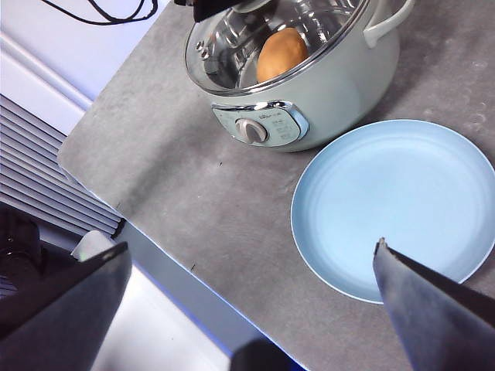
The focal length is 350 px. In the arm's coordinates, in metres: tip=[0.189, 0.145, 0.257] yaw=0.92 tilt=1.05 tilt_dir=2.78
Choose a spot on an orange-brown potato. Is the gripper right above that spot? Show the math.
Orange-brown potato: pixel (280, 52)
Spot straight below the gripper: (372, 355)
Offset right in the picture: about -0.027 m
Offset up in the picture: about 0.308 m
Picture right, in the arm's axes = (cos(yaw), sin(yaw)) = (cos(0.92), sin(0.92)) = (0.606, 0.796)
Picture up, in the arm's axes = (-sin(yaw), cos(yaw)) = (-0.796, 0.606)
Move = offset right * picture right + offset up * picture up = -0.027 * (0.606, 0.796) + 0.308 * (-0.796, 0.606) = (-0.262, 0.165) m
Target = tip + move = (0.189, 0.145) + (-0.262, 0.165) = (-0.073, 0.310) m
Distance to move = sqrt((-0.262)^2 + 0.165^2) = 0.310 m
Lined up (within 0.02 m)? 0.310 >= 0.02, so no
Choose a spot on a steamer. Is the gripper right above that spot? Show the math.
Steamer: pixel (325, 93)
Spot straight below the gripper: (372, 355)
Offset right in the picture: about 0.014 m (measured in the arm's xy plane; from this camera angle, the point appears left of the landing spot)
Offset up in the picture: about 0.232 m
Picture right, in the arm's axes = (cos(yaw), sin(yaw)) = (cos(0.92), sin(0.92)) = (0.606, 0.796)
Picture up, in the arm's axes = (-sin(yaw), cos(yaw)) = (-0.796, 0.606)
Move = offset right * picture right + offset up * picture up = 0.014 * (0.606, 0.796) + 0.232 * (-0.796, 0.606) = (-0.176, 0.152) m
Target = tip + move = (0.189, 0.145) + (-0.176, 0.152) = (0.013, 0.297) m
Distance to move = sqrt((-0.176)^2 + 0.152^2) = 0.233 m
Lined up (within 0.02 m)? 0.233 >= 0.02, so no
